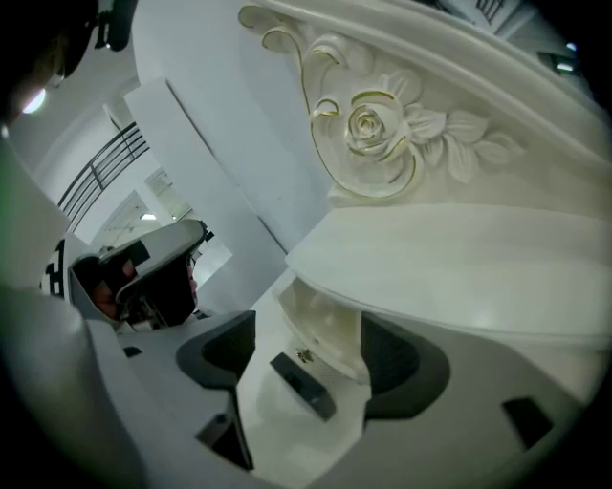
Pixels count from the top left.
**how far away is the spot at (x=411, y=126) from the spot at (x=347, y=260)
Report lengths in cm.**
About 13.9 centimetres apart.

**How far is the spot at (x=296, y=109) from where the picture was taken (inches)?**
It's about 7.6 inches away.

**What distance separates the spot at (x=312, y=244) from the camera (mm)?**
Approximately 197 millimetres.

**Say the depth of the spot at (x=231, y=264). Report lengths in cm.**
That's 71.6 centimetres.

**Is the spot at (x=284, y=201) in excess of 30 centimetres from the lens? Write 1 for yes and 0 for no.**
1

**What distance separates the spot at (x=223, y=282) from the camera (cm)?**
It's 69.4 centimetres away.

